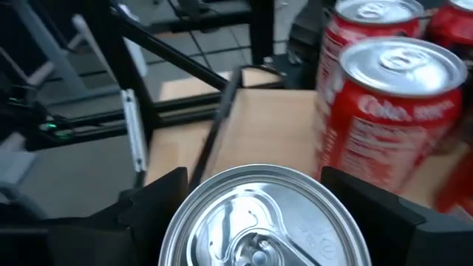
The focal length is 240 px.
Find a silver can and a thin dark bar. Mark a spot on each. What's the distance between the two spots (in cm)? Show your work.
Silver can: at (260, 217), depth ≈ 7.4 cm
Thin dark bar: at (235, 81), depth ≈ 28.6 cm
Offset across the image ≈ 8.9 cm
Depth offset = 28.6 - 7.4 = 21.2 cm
Total distance = √(offset across the image² + depth offset²) = √(8.9² + 21.2²) = 23.0 cm
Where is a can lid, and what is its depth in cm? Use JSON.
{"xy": [401, 66], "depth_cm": 11.7}
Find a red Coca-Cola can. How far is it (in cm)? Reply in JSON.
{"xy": [389, 103], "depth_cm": 11.5}
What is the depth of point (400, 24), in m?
0.15
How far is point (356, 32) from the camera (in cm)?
16.3
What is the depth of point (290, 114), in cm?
28.4
